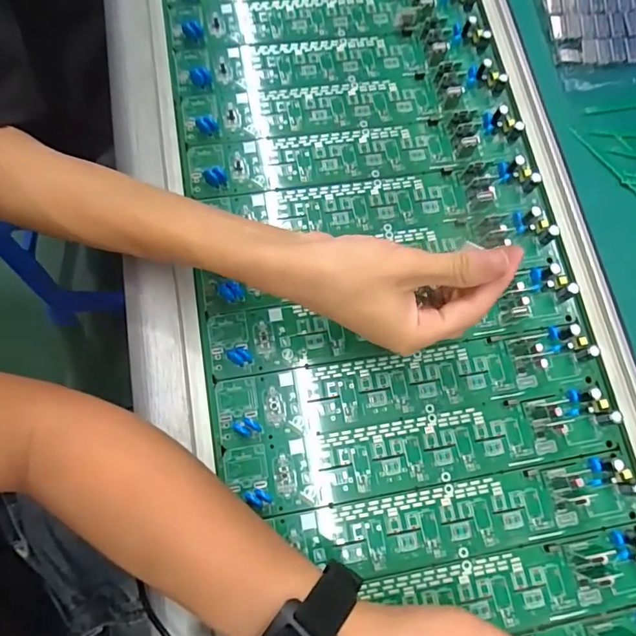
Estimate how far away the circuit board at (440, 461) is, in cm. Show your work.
Opposite edges: (225, 479), (587, 416)
Actual size ≈ 25.8 cm
Size in pixels = √((587 − 225)² + (479 − 416)²) = 367 px
Focal length ≈ 490 px
Depth = focal length × actual size ÷ size in pixels = 490 × 25.8 ÷ 367 = 34.4 cm
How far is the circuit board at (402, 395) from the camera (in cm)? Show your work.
Opposite edges: (217, 417), (590, 366)
Actual size ≈ 27.1 cm
Size in pixels = √((590 − 217)² + (417 − 366)²) = 376 px
Depth = focal length × actual size ÷ size in pixels = 490 × 27.1 ÷ 376 = 35.3 cm
